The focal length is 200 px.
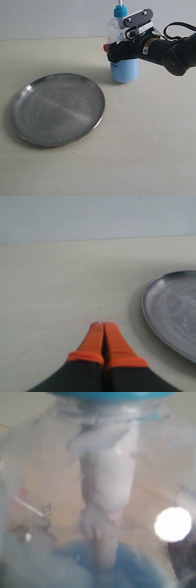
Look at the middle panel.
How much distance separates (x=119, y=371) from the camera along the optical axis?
0.236ft

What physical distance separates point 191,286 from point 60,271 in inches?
12.12

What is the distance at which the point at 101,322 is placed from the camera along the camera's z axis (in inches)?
14.19

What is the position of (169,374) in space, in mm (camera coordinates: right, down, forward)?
(98, 110, 280)

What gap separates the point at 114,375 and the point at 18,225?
647 millimetres

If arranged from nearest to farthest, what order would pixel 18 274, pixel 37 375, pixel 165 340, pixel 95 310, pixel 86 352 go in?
pixel 86 352
pixel 37 375
pixel 165 340
pixel 95 310
pixel 18 274

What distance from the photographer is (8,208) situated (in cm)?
58.5

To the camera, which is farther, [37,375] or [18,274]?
[18,274]

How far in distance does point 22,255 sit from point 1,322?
0.894 feet

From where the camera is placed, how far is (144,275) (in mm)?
479

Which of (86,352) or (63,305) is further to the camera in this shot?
(63,305)

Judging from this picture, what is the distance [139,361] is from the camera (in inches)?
3.15

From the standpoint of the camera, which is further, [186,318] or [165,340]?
[186,318]

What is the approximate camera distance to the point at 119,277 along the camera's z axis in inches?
18.69

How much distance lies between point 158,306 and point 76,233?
1.254 ft

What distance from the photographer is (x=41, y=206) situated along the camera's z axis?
58.6cm

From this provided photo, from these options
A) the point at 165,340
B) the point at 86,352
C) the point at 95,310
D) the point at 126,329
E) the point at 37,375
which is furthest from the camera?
the point at 95,310

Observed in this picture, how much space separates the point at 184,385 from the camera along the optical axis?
268mm

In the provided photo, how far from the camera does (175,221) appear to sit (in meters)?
0.627

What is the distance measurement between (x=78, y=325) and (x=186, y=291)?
238 millimetres

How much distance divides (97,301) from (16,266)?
26.1cm

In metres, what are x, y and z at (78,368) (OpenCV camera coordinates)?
(-0.007, 0.026, 0.073)

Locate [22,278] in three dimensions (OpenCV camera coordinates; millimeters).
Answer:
(-180, -37, 486)
